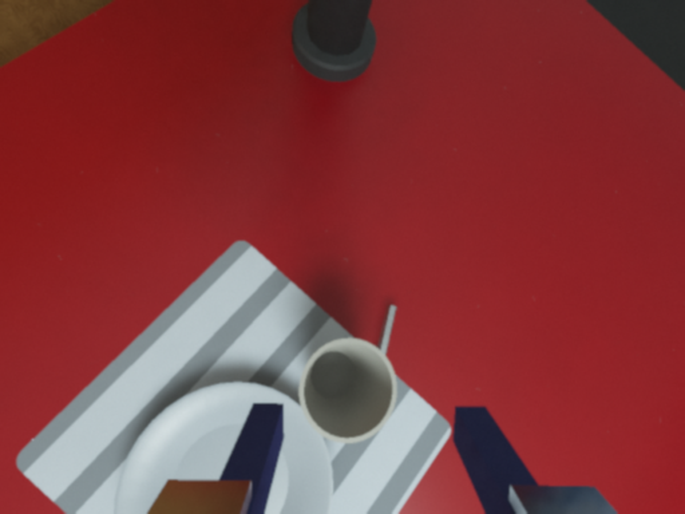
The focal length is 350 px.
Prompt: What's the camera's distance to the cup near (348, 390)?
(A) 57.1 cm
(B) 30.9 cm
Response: B

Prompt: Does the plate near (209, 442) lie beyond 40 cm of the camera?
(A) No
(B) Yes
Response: A

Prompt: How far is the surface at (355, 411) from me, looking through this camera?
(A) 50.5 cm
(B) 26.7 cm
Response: B

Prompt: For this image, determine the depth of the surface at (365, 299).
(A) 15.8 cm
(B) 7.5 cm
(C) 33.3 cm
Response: C

